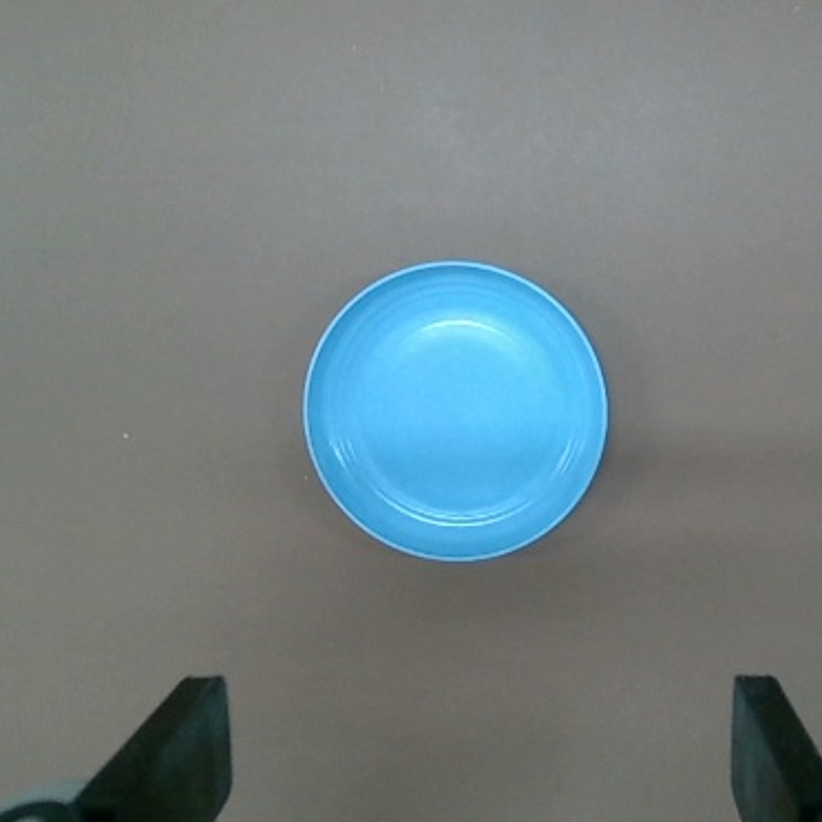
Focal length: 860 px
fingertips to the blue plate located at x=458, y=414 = 418 millimetres
